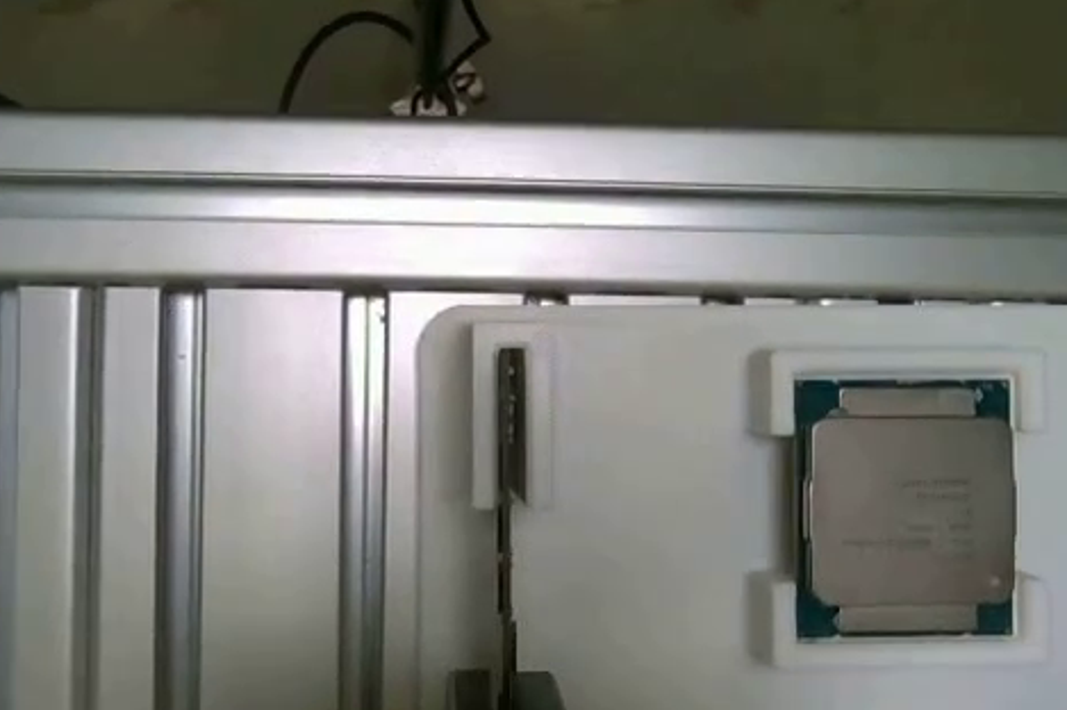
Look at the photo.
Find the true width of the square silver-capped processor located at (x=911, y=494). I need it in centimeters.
4.3 centimeters.

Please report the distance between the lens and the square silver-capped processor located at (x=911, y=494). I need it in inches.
7.0 inches.

